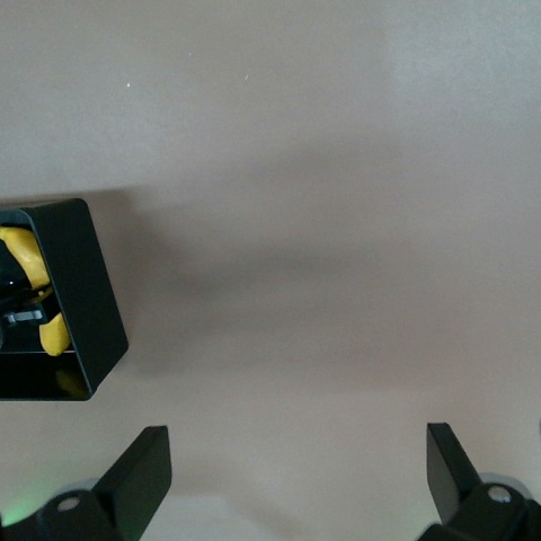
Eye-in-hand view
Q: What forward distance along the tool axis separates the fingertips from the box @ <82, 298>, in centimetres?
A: 35.2
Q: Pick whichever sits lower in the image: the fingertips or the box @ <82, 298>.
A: the fingertips
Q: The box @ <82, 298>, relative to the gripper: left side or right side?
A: left
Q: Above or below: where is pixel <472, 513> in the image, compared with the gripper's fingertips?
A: below
